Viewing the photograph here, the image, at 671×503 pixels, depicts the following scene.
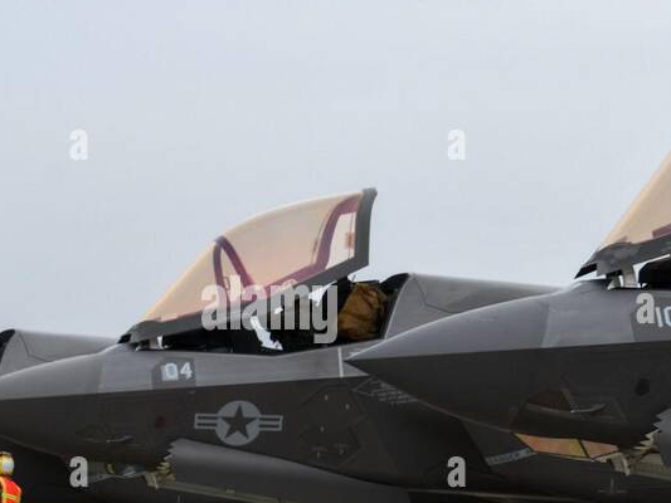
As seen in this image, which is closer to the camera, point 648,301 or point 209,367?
point 648,301

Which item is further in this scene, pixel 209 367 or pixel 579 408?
pixel 209 367

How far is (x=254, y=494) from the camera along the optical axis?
765 inches

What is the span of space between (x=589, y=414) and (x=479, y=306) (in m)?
6.58

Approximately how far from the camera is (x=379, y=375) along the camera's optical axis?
15140 mm

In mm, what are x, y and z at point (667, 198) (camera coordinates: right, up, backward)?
(2296, 367, -15049)

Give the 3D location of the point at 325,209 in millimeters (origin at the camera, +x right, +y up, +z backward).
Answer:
(-96, 398, -20512)

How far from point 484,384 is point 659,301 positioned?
130 cm

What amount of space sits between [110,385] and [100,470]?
2.10 m

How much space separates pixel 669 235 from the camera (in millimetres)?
14917

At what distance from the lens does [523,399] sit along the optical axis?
1463cm

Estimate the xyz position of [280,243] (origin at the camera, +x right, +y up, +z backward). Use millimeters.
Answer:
(-527, 77, -20575)

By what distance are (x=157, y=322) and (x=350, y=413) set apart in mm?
2384

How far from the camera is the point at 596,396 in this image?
14.5 m

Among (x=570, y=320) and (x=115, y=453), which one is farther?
(x=115, y=453)

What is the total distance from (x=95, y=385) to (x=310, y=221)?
2598mm

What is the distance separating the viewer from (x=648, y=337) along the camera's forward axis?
47.6 feet

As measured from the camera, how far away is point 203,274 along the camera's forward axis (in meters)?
20.9

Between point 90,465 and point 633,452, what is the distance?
8981mm

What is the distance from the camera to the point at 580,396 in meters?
14.5

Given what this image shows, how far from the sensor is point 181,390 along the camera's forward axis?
66.8ft
